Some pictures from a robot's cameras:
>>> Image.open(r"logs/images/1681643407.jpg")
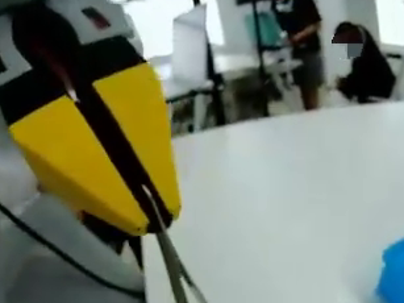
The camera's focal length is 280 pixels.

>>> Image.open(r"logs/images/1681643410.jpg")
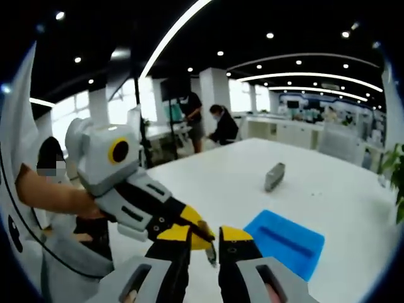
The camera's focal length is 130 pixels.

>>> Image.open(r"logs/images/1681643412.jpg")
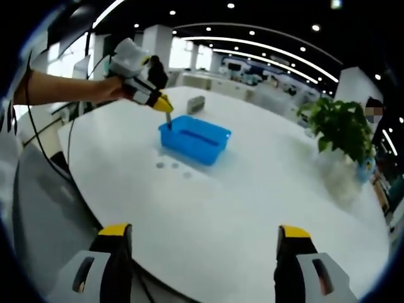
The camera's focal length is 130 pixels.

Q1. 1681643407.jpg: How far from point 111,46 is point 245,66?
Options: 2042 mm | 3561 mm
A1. 2042 mm

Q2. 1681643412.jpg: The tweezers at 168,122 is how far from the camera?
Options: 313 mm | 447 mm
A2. 313 mm

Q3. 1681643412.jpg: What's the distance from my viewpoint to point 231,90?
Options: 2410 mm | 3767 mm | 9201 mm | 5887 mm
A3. 2410 mm

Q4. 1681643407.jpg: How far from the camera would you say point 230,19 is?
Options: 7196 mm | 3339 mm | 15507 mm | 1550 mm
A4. 3339 mm

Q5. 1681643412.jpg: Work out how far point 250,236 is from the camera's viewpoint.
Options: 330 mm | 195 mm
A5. 195 mm

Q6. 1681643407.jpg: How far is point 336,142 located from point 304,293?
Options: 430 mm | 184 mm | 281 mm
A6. 430 mm

